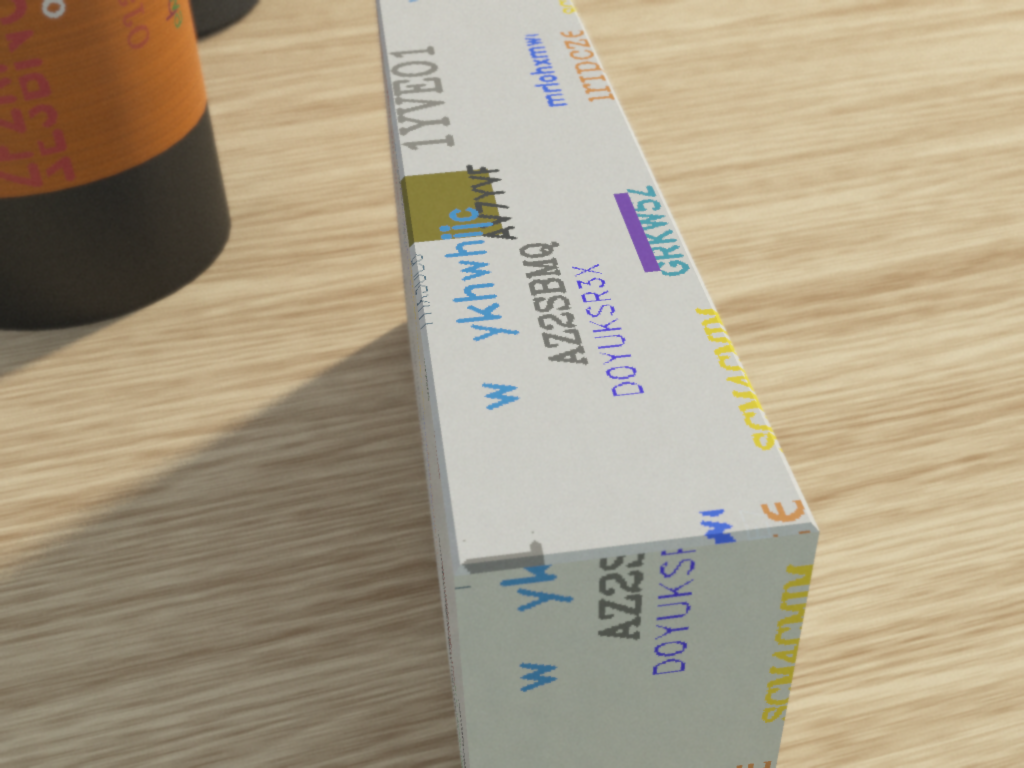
Operator: Point (400,33) vs point (912,11): is the first one farther from the camera?
Robot: No
Operator: How far back from the lens is point (80,699) (metres)?
Robot: 0.228 metres
Operator: Check if point (803,691) is closer to camera than point (478,508).
Robot: No
Operator: For this photo, is point (675,730) or point (305,442) closer to the camera?
Robot: Point (675,730)
